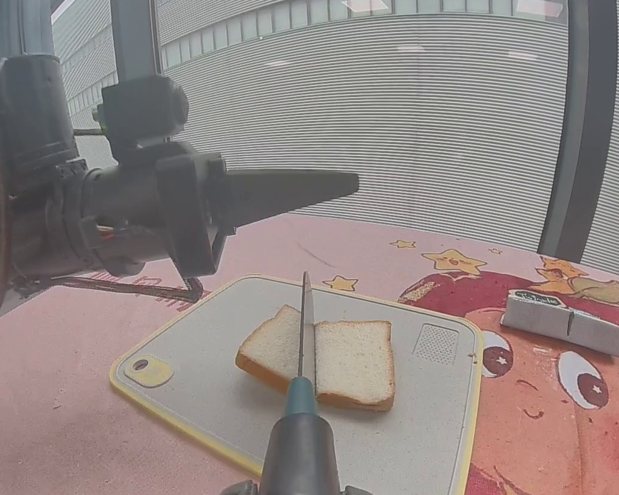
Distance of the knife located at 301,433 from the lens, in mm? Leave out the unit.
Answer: 76
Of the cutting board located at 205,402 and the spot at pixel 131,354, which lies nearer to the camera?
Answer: cutting board located at 205,402
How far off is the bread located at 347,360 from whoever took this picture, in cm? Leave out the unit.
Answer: 19.7
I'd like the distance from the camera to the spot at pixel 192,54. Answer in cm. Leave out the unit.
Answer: 112.3
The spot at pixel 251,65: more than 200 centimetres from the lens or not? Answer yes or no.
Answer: No.
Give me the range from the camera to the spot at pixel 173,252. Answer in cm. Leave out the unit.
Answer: 12.7
